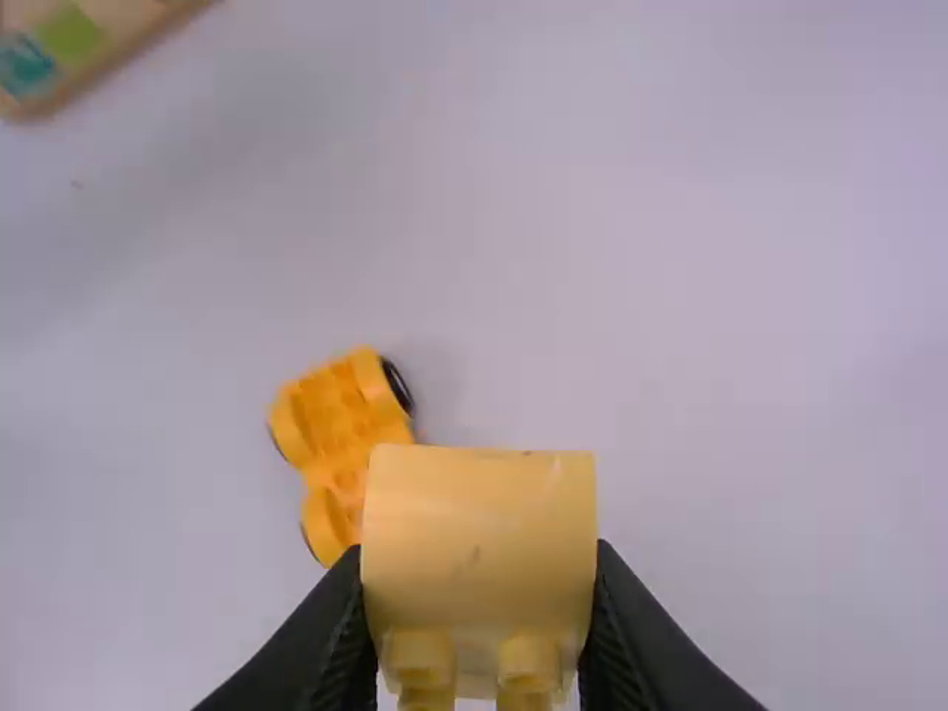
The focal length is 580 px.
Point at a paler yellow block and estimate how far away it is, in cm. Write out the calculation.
Pixel: (479, 536)
Opposite edges: (361, 575), (592, 585)
Size in the image = √((592 - 361)² + (585 - 575)²) = 231 px
True size ≈ 3.2 cm
Depth = focal length · true size / size in the image = 580 · 3.2 / 231 = 8.0 cm
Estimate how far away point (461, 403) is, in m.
0.275
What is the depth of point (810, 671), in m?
0.214
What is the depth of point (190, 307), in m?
0.322
